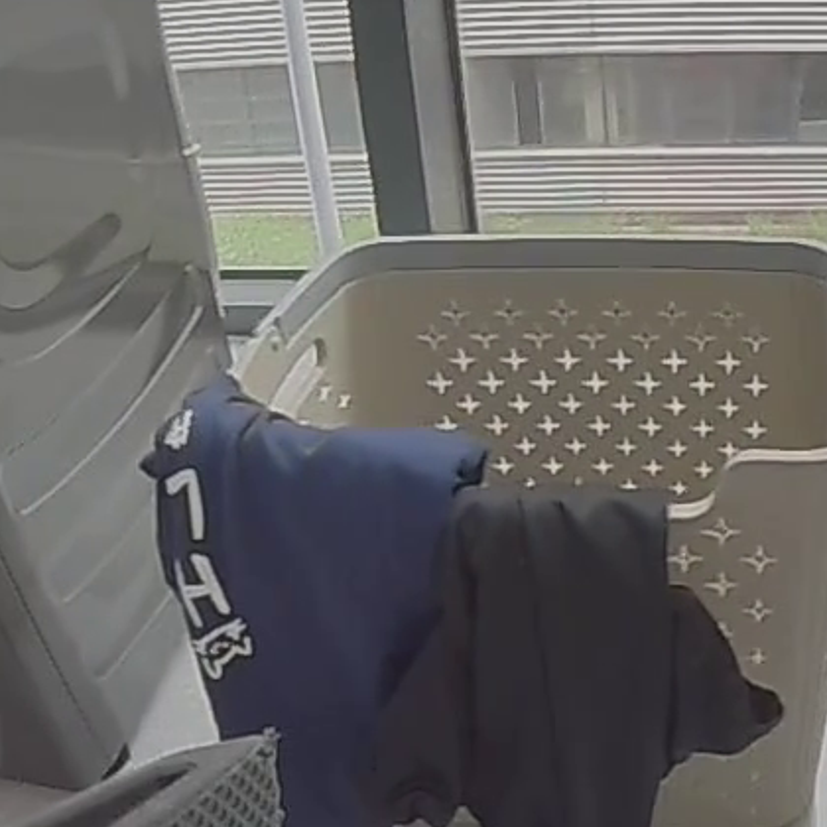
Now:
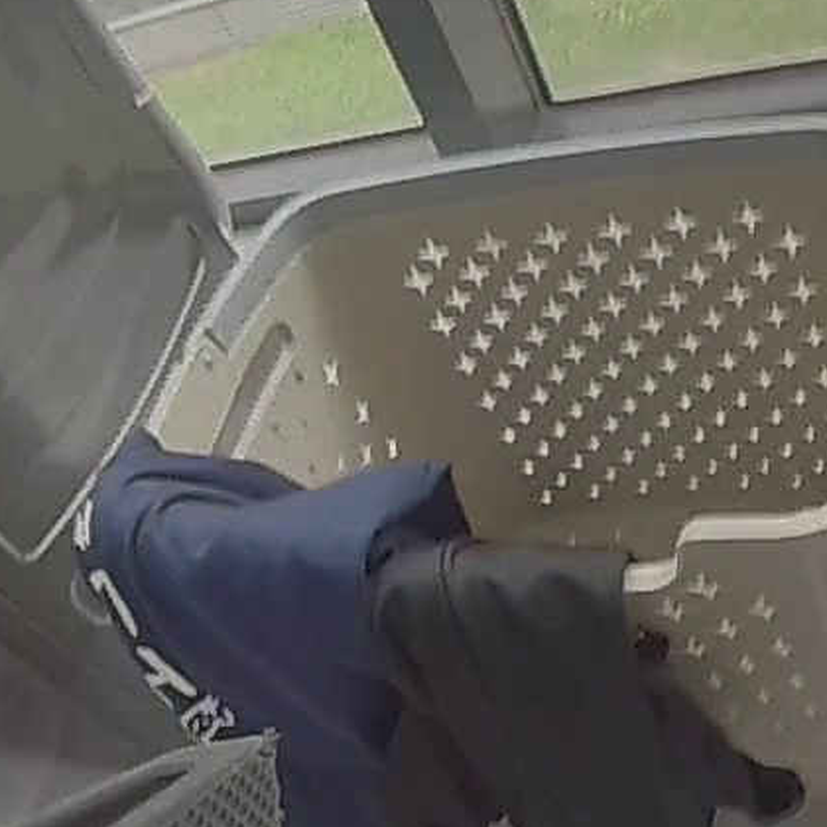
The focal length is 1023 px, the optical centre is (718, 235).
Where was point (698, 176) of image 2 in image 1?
[692, 273]
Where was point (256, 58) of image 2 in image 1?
[222, 175]
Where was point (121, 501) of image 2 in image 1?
[223, 412]
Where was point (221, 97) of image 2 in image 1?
hidden
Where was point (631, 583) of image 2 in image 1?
[673, 514]
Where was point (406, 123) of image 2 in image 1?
[344, 264]
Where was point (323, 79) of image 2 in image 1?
[279, 208]
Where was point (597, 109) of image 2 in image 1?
hidden
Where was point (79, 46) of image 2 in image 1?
[157, 87]
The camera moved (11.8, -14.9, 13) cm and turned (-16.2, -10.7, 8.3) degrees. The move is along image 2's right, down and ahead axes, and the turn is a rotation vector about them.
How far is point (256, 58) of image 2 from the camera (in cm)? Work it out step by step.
Same point in image 1: (222, 175)
Lens distortion: too large to triangulate
Estimated depth ≈ 115.4 cm
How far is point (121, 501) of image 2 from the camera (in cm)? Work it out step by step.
Same point in image 1: (223, 412)
Lens distortion: too large to triangulate
Estimated depth ≈ 42.0 cm
